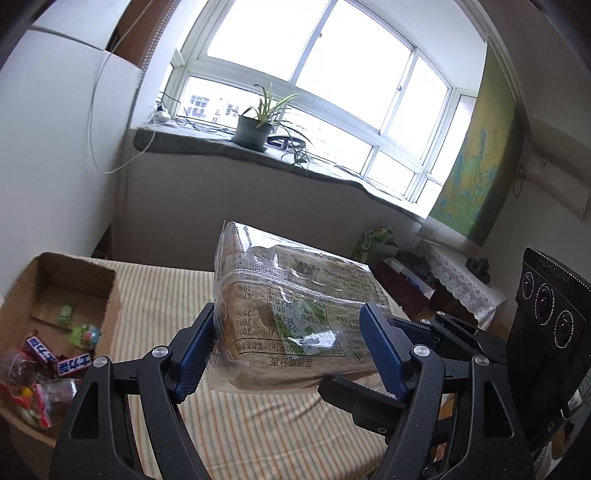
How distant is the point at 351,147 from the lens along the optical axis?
1681 mm

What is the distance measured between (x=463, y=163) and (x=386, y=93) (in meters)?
0.923

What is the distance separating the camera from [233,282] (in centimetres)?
9.8

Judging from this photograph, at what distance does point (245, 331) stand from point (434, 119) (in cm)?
255.7

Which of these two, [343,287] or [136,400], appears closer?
[343,287]

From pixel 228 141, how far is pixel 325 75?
1.108 meters

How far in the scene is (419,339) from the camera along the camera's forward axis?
0.133 meters

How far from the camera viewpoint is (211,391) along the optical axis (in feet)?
0.746

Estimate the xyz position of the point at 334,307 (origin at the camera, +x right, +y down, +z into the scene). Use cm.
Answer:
(2.3, 3.3, 11.7)

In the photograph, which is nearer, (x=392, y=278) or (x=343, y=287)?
(x=343, y=287)

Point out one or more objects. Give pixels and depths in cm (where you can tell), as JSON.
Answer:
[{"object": "potted plant", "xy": [255, 127], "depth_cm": 73.3}, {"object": "lace-covered side table", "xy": [458, 281]}, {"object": "striped bed cover", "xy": [259, 436], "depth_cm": 19.6}, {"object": "cardboard box", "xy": [111, 292]}]

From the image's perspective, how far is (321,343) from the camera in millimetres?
101

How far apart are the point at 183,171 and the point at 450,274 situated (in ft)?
4.678

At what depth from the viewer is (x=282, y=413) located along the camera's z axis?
235 millimetres

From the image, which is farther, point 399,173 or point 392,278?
point 399,173

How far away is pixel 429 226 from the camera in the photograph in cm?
122.2

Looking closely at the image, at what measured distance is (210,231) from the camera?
0.809 m

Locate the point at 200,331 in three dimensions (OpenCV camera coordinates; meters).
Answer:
(-0.039, 0.037, 0.087)
